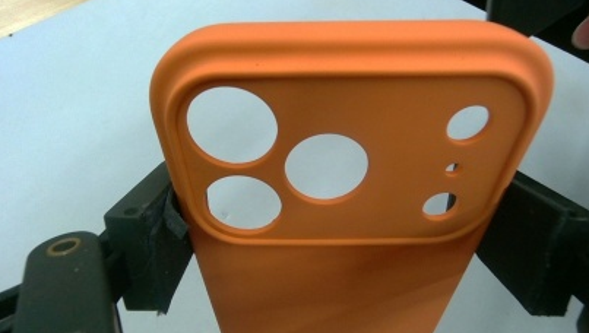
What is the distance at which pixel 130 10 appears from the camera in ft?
1.014

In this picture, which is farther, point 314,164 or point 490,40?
point 314,164

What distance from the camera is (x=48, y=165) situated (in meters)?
0.220

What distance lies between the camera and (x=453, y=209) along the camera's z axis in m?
0.068

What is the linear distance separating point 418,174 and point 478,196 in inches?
0.56

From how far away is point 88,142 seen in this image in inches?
9.15

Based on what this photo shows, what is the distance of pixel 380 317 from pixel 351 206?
1.92 inches

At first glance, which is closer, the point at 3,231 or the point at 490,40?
the point at 490,40

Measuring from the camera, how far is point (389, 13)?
14.40 inches

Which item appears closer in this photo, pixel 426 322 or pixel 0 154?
pixel 426 322

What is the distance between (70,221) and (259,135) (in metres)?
0.141

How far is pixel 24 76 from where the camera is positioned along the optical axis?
0.832 ft

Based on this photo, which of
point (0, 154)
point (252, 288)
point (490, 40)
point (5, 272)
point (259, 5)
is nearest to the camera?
point (490, 40)

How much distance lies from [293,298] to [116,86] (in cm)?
24.9

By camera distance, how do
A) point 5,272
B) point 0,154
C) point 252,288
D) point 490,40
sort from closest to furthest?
point 490,40 → point 252,288 → point 5,272 → point 0,154

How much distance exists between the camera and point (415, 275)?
0.083 m

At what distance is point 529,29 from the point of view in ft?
0.338

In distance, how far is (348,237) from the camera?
7.4 centimetres

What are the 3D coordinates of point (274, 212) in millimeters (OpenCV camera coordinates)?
(-14, 33, 226)

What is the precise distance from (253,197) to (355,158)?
0.090 meters

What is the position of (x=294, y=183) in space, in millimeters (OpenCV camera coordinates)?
(0, 13, 239)

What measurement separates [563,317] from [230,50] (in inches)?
11.14

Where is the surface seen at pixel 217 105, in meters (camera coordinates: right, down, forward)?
(-0.065, -0.051, 0.265)
